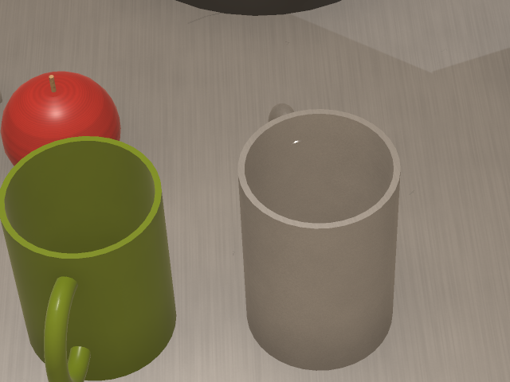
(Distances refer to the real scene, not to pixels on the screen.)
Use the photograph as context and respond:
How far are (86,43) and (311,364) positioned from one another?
26.7 centimetres

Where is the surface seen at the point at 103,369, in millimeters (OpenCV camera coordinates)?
(-72, 85, 736)

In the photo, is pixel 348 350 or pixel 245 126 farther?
pixel 245 126

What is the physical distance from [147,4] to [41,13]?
64 mm

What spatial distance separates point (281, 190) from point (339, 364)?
88 millimetres

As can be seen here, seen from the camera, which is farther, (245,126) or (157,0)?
(157,0)

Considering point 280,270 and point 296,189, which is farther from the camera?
point 296,189

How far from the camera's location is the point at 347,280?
2.275 feet

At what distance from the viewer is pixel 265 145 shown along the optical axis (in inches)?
27.98

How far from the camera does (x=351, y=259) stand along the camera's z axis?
0.684 meters

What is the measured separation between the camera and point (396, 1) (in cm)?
91.8

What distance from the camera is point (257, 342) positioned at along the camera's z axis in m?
0.754

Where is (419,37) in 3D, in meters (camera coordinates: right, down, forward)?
(0.096, -0.089, 0.896)

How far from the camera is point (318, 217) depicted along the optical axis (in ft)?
2.507

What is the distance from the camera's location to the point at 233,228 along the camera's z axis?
0.804 m

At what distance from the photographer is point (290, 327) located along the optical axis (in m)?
0.721

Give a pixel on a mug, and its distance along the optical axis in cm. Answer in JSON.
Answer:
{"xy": [321, 267], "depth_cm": 68.4}

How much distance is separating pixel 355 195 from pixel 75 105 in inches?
6.08
